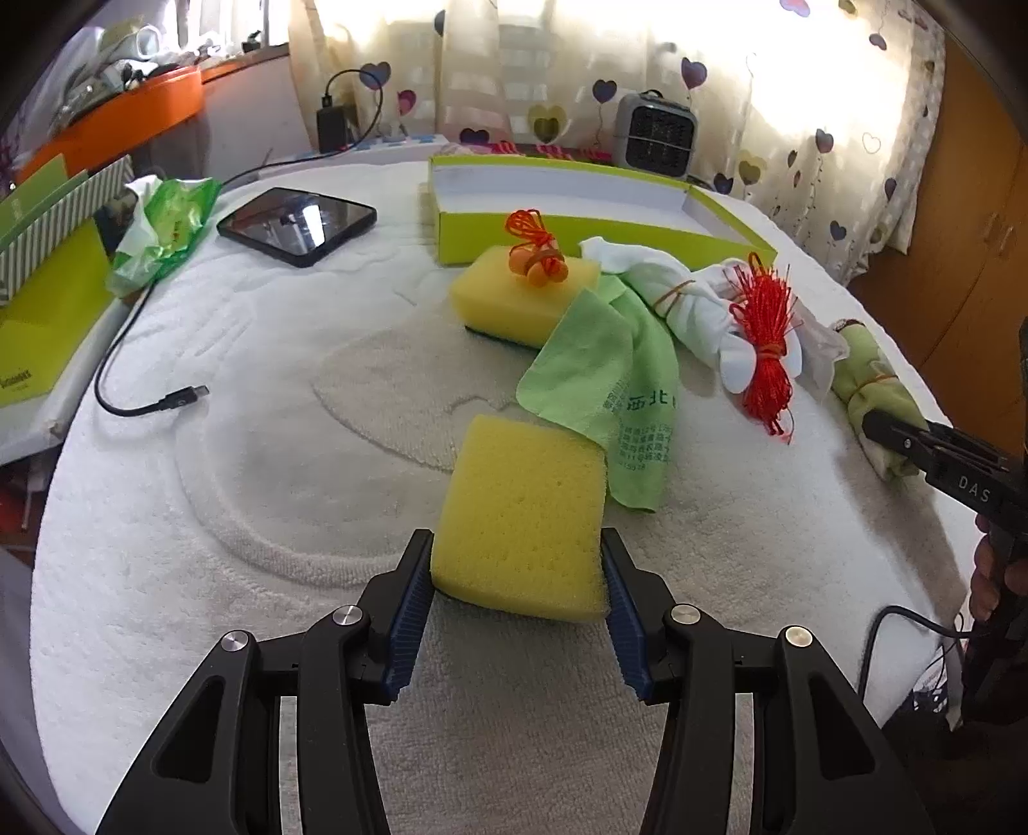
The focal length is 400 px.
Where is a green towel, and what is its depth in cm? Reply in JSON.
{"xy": [601, 378], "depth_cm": 14.3}
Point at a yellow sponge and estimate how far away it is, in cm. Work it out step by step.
Position in the image: (515, 543)
Edges: (445, 503), (599, 533)
Size in the image = √((599 − 445)² + (533 − 503)²) = 157 px
Physical size ≈ 4.5 cm
Distance from the camera = focal length × physical size ÷ size in the image = 400 × 4.5 ÷ 157 = 11.5 cm
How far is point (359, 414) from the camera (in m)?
0.156
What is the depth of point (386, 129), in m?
0.417
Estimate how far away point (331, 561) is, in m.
0.120
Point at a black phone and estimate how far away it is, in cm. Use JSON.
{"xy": [294, 227], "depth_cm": 23.5}
